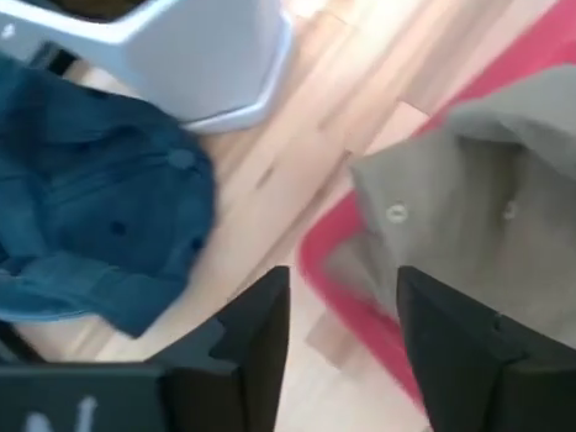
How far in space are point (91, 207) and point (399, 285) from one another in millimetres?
259

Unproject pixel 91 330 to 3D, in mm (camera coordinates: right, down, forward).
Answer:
(-149, 87, 311)

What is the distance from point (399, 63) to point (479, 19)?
66 mm

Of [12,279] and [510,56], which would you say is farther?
[12,279]

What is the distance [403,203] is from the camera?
0.577 ft

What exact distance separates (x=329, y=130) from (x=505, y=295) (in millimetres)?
170

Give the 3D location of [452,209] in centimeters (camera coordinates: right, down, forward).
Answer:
(7.3, -0.3, 17.4)

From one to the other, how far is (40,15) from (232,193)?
0.16 meters

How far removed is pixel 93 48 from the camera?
0.639ft

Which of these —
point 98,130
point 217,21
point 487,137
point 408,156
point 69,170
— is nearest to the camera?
point 487,137

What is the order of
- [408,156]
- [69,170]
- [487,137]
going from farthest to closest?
[69,170] > [408,156] > [487,137]

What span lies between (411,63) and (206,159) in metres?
0.17

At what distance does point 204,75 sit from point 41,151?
12.1cm

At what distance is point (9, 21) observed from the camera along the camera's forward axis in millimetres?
198

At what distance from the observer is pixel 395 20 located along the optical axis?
0.30 meters

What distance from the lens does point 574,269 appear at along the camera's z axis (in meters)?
0.16

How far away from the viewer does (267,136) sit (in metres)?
0.30

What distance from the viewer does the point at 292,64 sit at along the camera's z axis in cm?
31.0

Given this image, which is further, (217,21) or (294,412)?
(294,412)

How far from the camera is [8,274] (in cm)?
27.1

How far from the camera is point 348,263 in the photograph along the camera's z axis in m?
0.20

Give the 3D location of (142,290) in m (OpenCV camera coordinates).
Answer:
(-0.089, 0.046, 0.251)

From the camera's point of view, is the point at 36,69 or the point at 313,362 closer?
the point at 36,69
